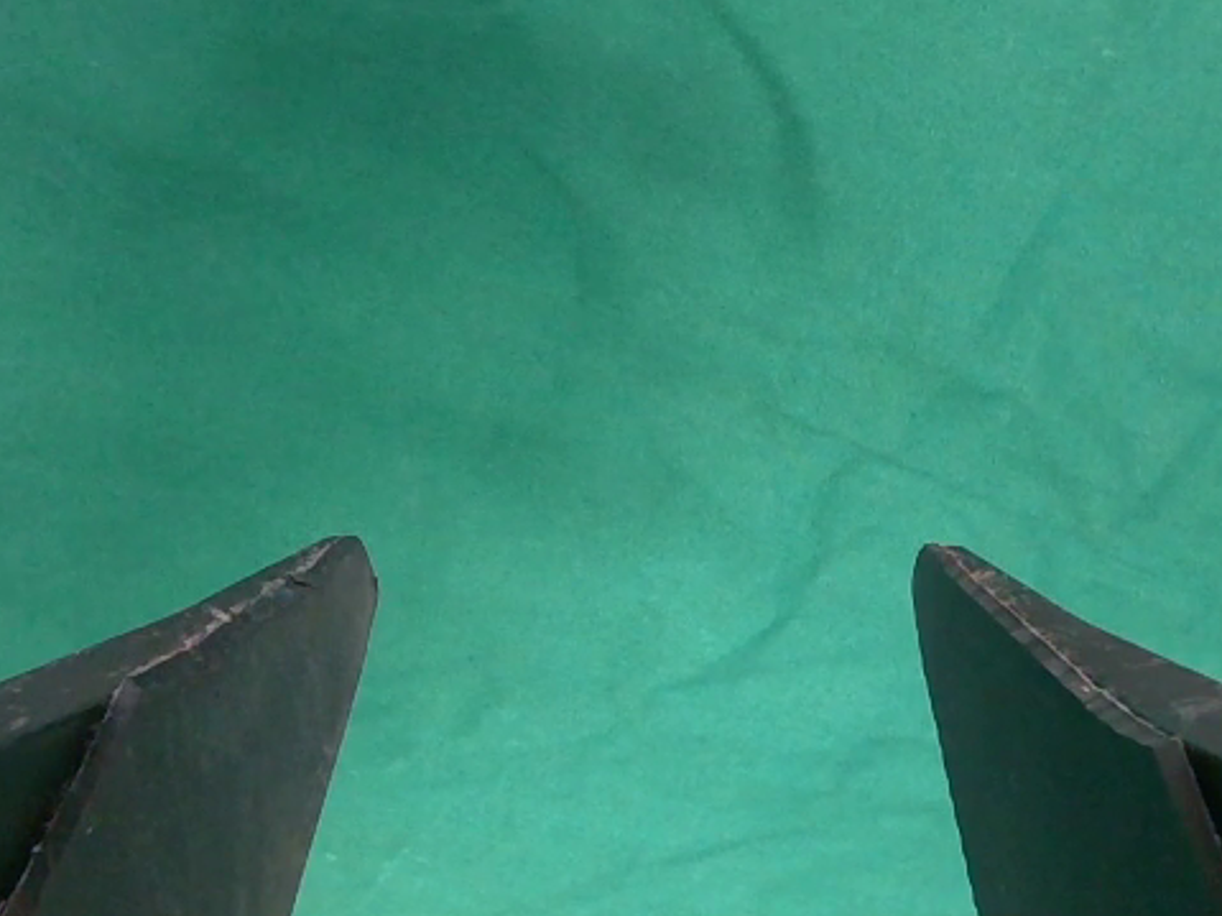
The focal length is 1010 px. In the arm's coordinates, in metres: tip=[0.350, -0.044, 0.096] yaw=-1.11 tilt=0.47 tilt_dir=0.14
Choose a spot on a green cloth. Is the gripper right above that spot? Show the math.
Green cloth: pixel (651, 228)
Spot straight below the gripper: (596, 374)
Gap right in the image ≈ 0.013 m
Gap up in the image ≈ 0.033 m
Image right, in the arm's axes = (cos(yaw), sin(yaw)) = (cos(-1.11), sin(-1.11)) = (0.445, -0.896)
Image up, in the arm's axes = (-sin(yaw), cos(yaw)) = (0.896, 0.445)
Move = gap right × image right + gap up × image up = 0.013 × (0.445, -0.896) + 0.033 × (0.896, 0.445) = (0.035, 0.003) m
Goal = tip + move = (0.350, -0.044) + (0.035, 0.003) = (0.385, -0.041) m
Distance to move = √(0.035² + 0.003²) = 0.035 m
Lined up (within 0.02 m)? 0.035 ≥ 0.02, so no
